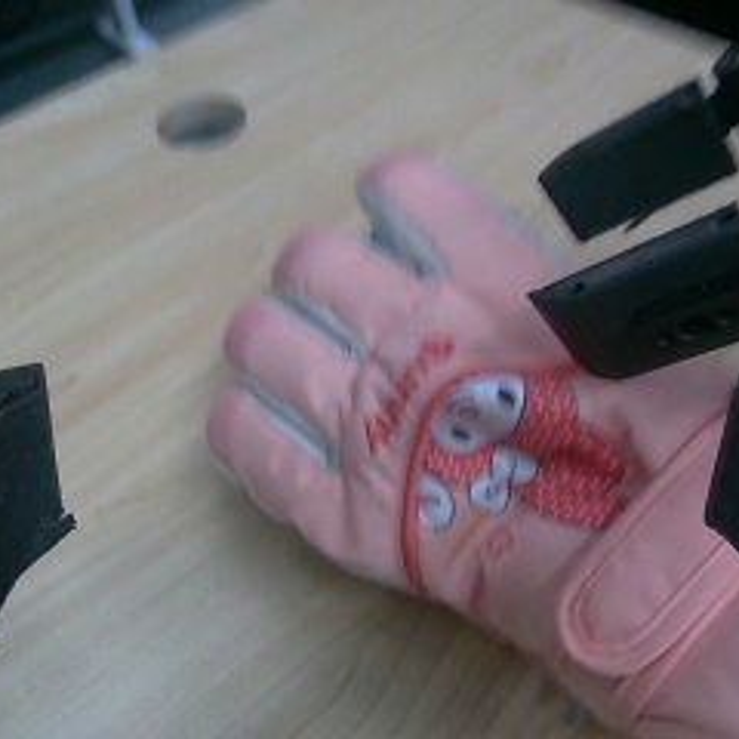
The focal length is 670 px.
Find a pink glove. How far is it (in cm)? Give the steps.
Position in the image: (484, 475)
Edges: (490, 625), (680, 367)
Apparent span = √((680 − 490)² + (625 − 367)²) = 320 px
Real span ≈ 7.4 cm
Distance from the camera = focal length × real span / apparent span = 670 × 7.4 / 320 = 15.5 cm
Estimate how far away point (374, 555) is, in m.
0.17
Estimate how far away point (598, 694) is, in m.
0.14
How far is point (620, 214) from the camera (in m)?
0.17
